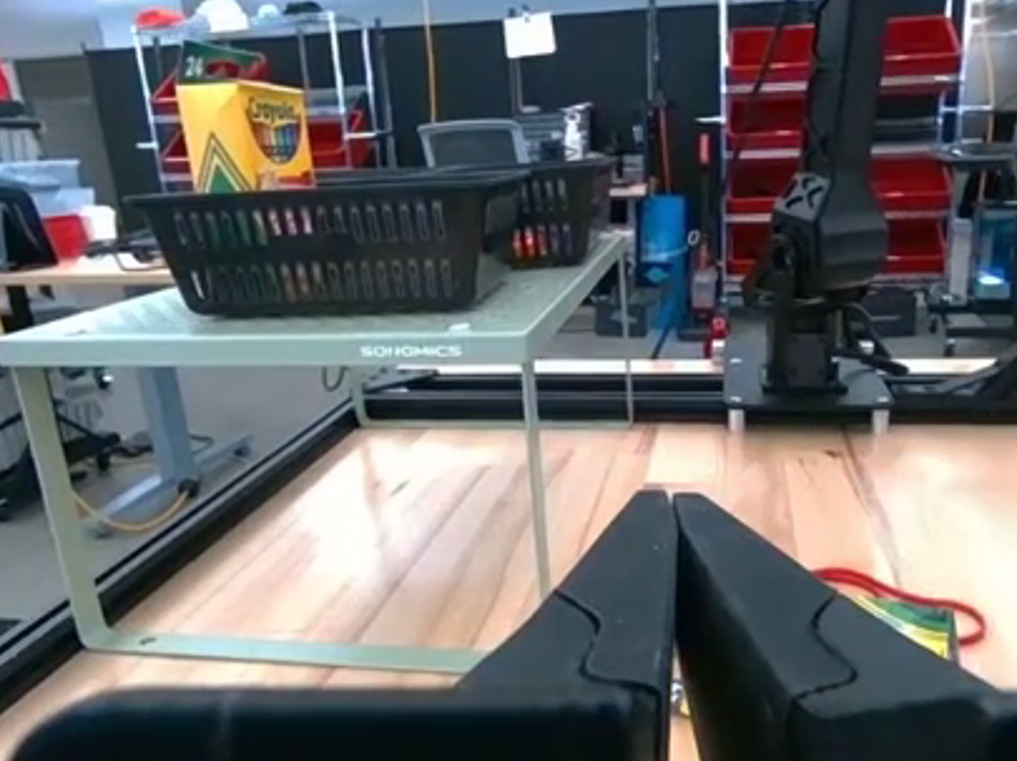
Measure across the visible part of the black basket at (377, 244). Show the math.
True size ≈ 5.5 cm
Opposite edges: (326, 185), (329, 313)
Size in pixels = √((329 − 326)² + (313 − 185)²) = 128 px
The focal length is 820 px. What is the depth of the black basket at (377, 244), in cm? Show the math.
Depth = focal length × true size ÷ size in pixels = 820 × 5.5 ÷ 128 = 35.2 cm
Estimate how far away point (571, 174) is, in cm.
43.6
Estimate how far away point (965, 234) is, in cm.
370.3
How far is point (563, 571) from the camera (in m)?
0.44
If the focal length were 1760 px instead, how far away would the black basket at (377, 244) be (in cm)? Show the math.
Depth = focal length × true size ÷ size in pixels = 1760 × 5.5 ÷ 128 = 75.6 cm
